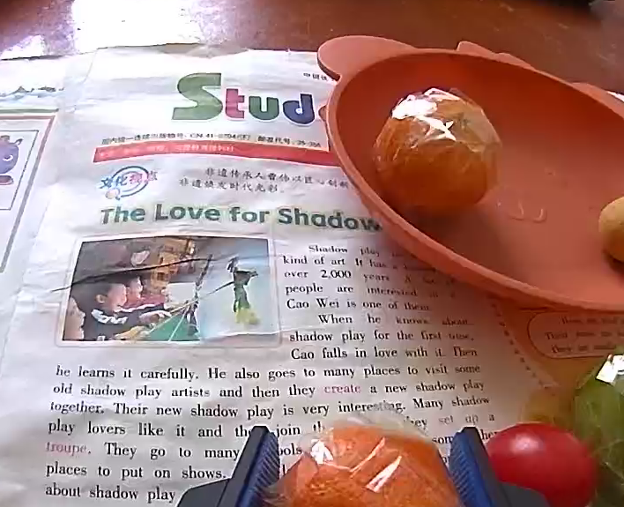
Looking at this photo, what's the depth of the orange plate at [581, 273]?
17.9 cm

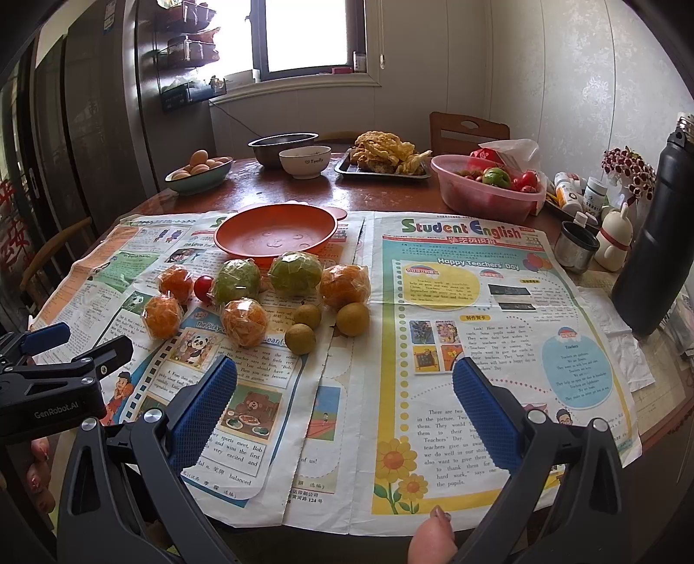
Looking at this photo, what's the depth of the tabletop at [390, 195]?
45.5 cm

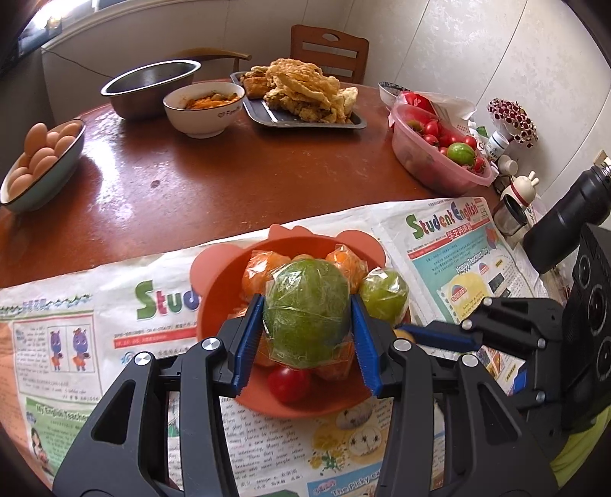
Looking at this photo, what's the depth of the round brown table at [191, 184]?
23.2 cm

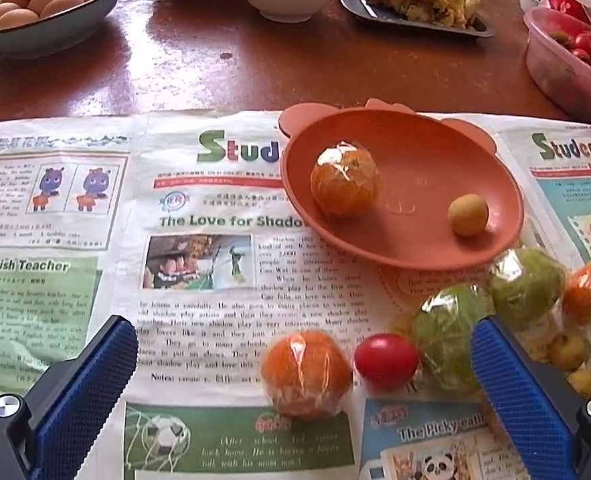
Looking at this photo, what's the depth of the small yellow fruit at [468, 215]?
23.4 cm

